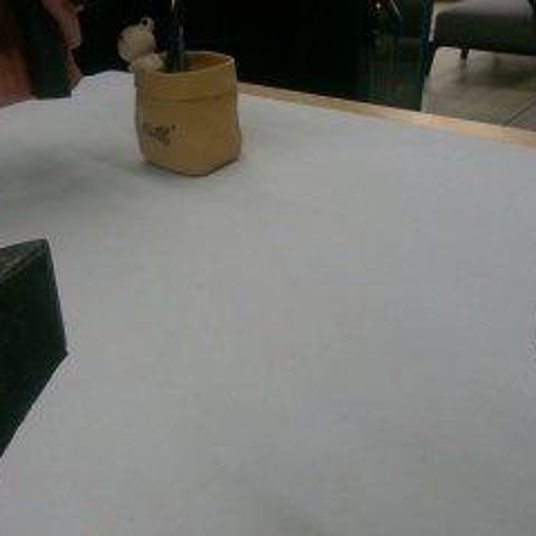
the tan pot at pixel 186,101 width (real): 77 mm
